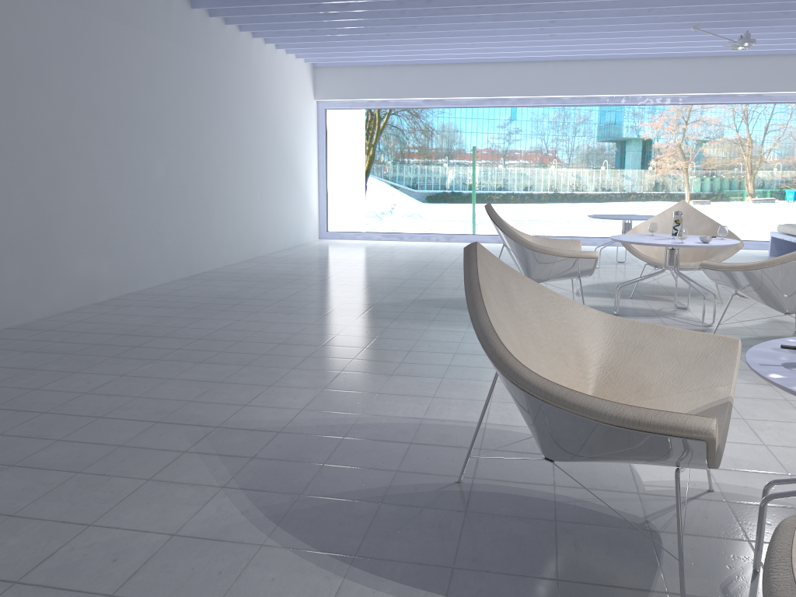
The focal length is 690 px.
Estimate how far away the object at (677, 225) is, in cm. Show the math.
Endpoints: (678, 210), (676, 237)
Actual size ~ 18.1 cm
Size in pixels = sqrt((678 - 676)**2 + (237 - 210)**2) = 27 px
Depth = focal length * actual size / size in pixels = 690 * 18.1 / 27 = 462.6 cm
